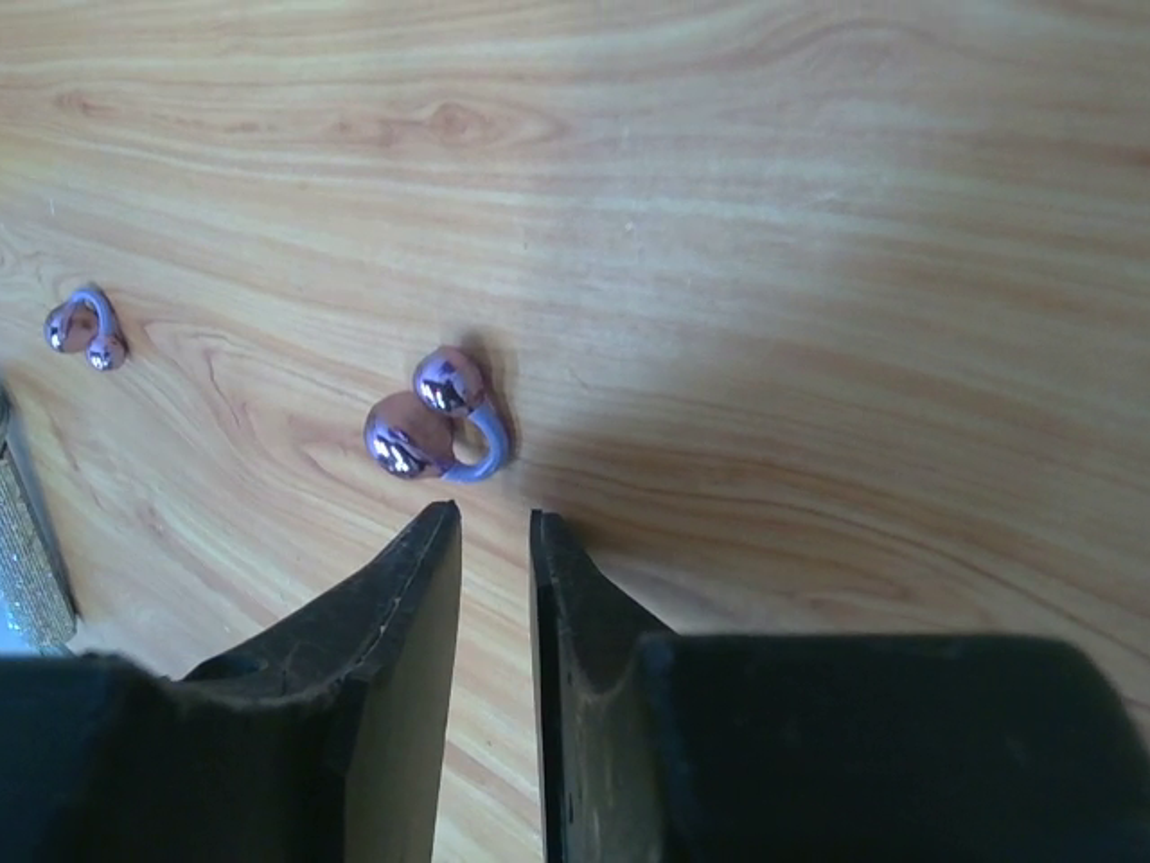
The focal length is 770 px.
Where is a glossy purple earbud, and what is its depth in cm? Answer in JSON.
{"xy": [79, 322], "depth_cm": 26.2}
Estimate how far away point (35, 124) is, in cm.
24.0
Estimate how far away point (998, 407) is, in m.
0.088
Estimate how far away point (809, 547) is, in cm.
11.3
